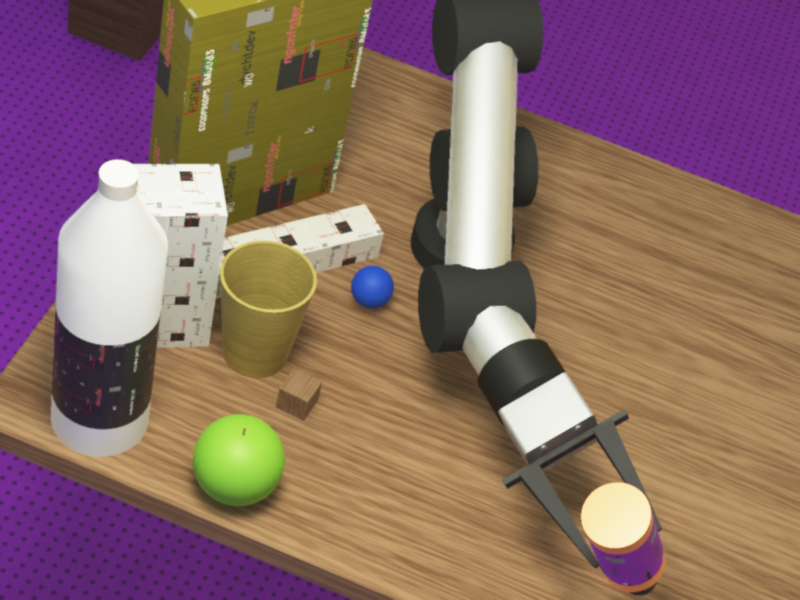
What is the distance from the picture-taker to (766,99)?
10.696 ft

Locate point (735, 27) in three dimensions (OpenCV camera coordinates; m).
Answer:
(0.657, -0.534, 3.395)

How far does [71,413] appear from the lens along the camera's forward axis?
1.514 metres

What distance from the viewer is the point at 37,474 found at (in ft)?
7.912

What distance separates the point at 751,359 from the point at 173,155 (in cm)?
62.1

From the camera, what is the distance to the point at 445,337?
5.049 ft

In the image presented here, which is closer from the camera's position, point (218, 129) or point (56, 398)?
point (56, 398)

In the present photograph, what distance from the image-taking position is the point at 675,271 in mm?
1839

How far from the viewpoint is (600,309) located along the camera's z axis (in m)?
1.782

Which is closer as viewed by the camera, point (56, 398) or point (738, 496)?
point (56, 398)

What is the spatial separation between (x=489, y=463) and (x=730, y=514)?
0.233 meters

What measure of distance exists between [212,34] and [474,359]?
1.226 ft

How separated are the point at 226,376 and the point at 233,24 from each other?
330mm

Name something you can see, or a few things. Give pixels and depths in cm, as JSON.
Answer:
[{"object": "ball", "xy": [372, 287], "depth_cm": 169.6}, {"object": "cube", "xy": [298, 394], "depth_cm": 159.9}]

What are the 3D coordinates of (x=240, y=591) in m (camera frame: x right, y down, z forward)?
(-0.216, 0.394, 2.343)

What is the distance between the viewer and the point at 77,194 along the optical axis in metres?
2.783

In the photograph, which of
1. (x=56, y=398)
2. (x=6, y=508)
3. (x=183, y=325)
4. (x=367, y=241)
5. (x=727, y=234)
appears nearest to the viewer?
(x=56, y=398)

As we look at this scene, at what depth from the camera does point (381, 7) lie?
10.635 ft
